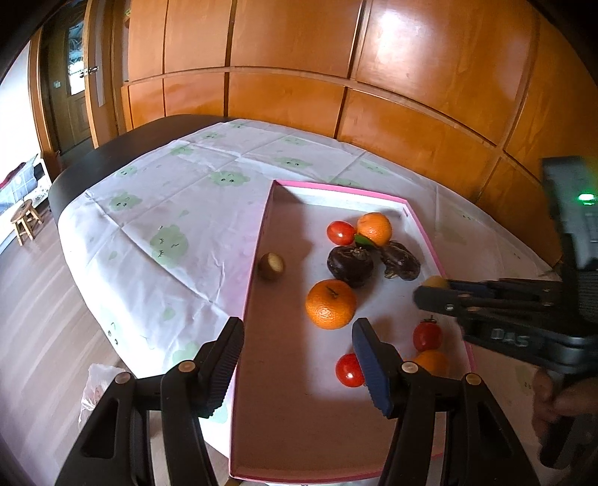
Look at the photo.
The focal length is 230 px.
(1) Estimate the true distance between the spot at (310, 357) and the spot at (458, 225). In millimeters, please.
Solution: Roughly 351 mm in a straight line.
(2) Is the spot at (181, 154) more than 200 mm from where the picture was taken?
Solution: Yep.
(3) Give me the direct distance from the spot at (181, 154) to the spot at (293, 291). In millimeters, please.
Solution: Around 368 mm, point to point.
